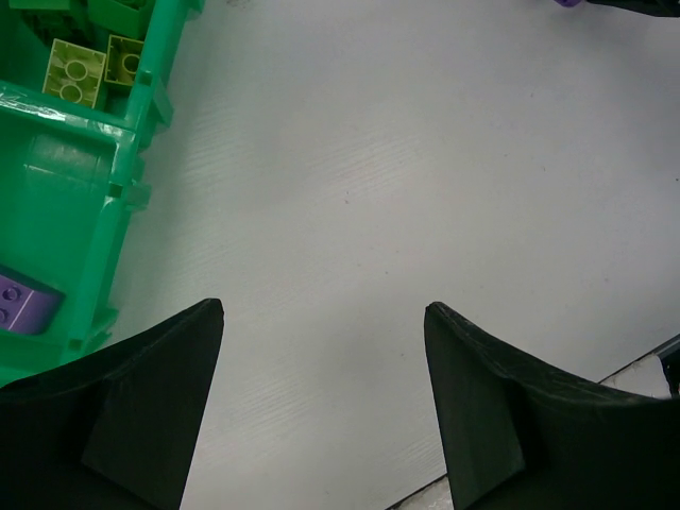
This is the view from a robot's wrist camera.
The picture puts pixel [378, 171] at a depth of 34.8 cm.
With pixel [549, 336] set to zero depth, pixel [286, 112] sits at -6.9 cm.
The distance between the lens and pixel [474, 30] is 36.3 cm.
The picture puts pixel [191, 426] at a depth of 11.9 cm.
